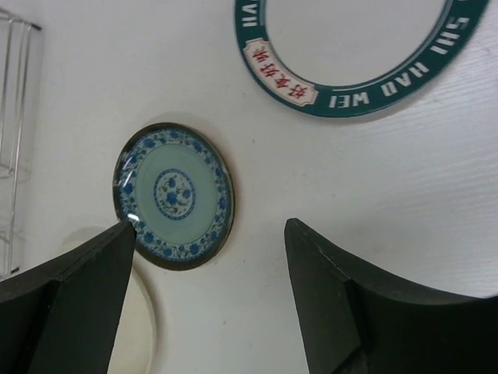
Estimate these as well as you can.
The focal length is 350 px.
[request] Does reaching the small teal patterned plate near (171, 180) mean moving the hand left or right?
[reply] left
[request] How far forward must the end effector still travel before its fingertips draw level with the small teal patterned plate (millimetres)? Number only.
[reply] 150
